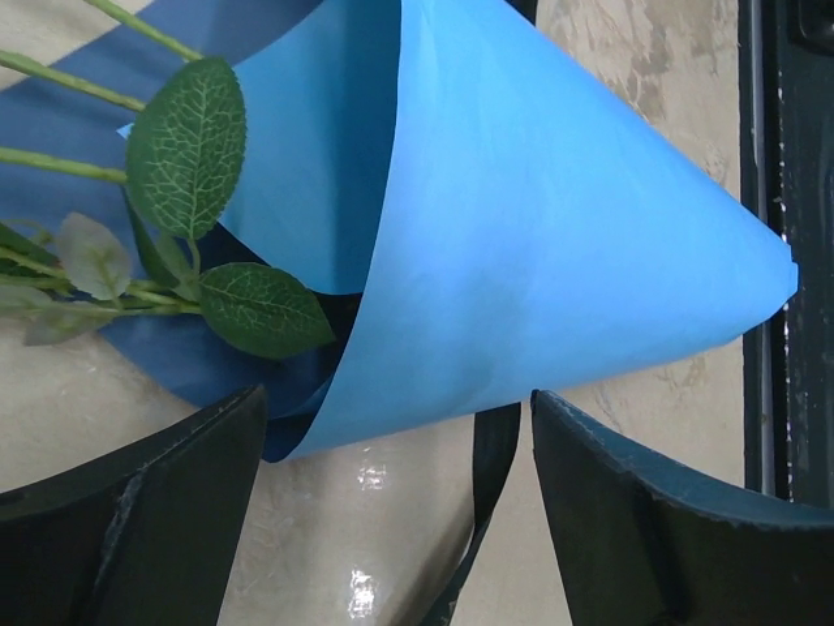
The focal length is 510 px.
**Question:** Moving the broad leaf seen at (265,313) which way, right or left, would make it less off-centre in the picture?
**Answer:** right

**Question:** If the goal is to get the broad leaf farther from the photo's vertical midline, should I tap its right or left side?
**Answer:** right

